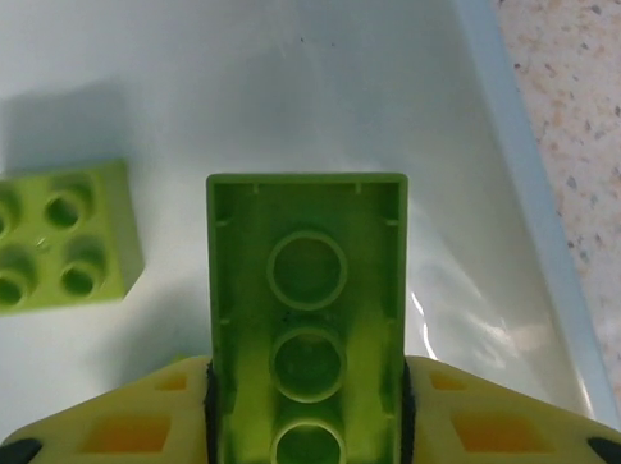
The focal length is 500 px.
Q: Rotate the picture so its right edge becomes the top. Is the green square lego at (50,237) now below or above the green oblong lego at (307,297)?
A: below
Q: Seen from the camera, is the motion right or left when the hand shifts sideways from where the green square lego at (50,237) is to where the green oblong lego at (307,297) is?
A: right
